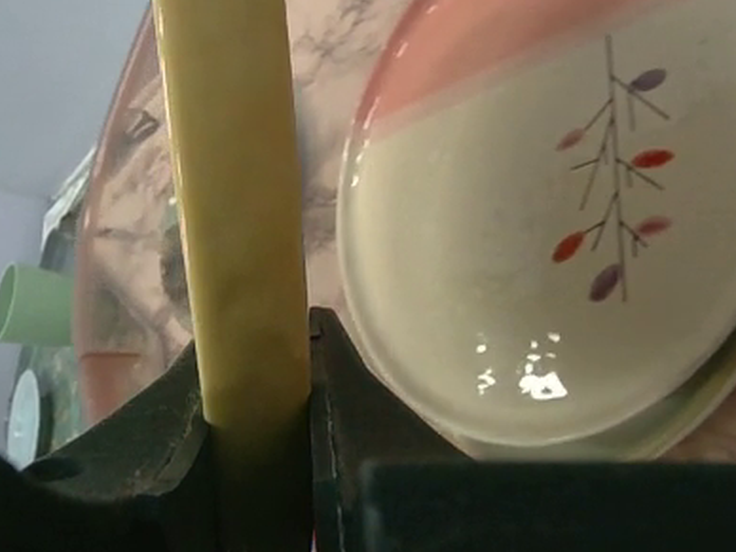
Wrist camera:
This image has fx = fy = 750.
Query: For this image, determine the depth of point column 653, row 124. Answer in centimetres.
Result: approx. 24.1 centimetres
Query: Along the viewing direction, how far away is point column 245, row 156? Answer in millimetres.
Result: approx. 84 millimetres
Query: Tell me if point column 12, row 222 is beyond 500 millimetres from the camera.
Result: yes
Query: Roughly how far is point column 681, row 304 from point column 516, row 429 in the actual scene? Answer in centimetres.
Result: approx. 7.1 centimetres
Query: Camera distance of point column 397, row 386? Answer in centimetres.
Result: approx. 31.4 centimetres
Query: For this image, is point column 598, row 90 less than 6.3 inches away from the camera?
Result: no
